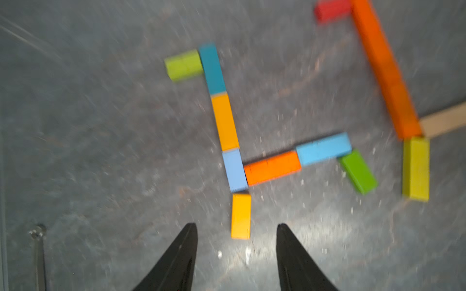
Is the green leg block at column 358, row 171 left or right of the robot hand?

For the green leg block at column 358, row 171, it's right.

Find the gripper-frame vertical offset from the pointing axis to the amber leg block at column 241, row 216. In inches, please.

The TCP, moving up or down in the gripper's own frame to center on the amber leg block at column 241, row 216, needs to go 4.9 in down.

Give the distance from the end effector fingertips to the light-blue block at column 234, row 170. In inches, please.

6.6 in from the fingertips.

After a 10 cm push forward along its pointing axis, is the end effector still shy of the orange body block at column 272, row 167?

yes

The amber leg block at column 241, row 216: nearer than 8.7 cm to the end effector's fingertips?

no

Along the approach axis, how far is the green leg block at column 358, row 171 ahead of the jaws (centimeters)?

About 14.7 cm, forward only.

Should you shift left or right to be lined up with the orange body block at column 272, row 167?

Right, no doubt.

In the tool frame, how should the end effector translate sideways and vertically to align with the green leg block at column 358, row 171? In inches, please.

The sideways and vertical offset from the gripper's axis to the green leg block at column 358, row 171 is 7.7 in to the right and 2.7 in down.

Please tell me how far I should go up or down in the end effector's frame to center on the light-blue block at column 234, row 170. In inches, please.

The gripper's vertical error to the light-blue block at column 234, row 170, expressed in its own frame, is 2.7 in down.

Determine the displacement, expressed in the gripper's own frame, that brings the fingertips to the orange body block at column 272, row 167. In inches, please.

You'd move 2.4 in to the right, 2.6 in down and 6.0 in forward.

